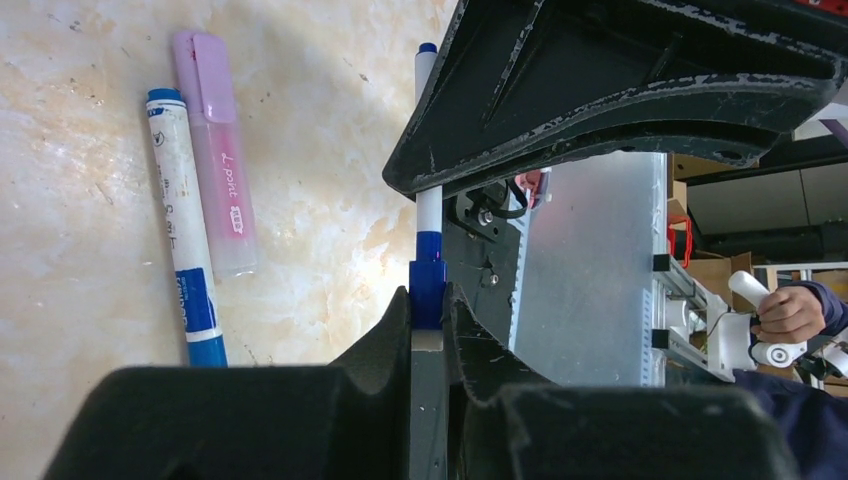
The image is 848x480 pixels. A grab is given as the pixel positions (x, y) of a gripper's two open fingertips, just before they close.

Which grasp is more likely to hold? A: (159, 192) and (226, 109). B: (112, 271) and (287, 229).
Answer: B

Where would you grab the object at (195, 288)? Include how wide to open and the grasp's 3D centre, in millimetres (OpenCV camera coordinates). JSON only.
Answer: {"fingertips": [[129, 203], [265, 195]], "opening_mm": 62, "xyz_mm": [-109, -20, 206]}

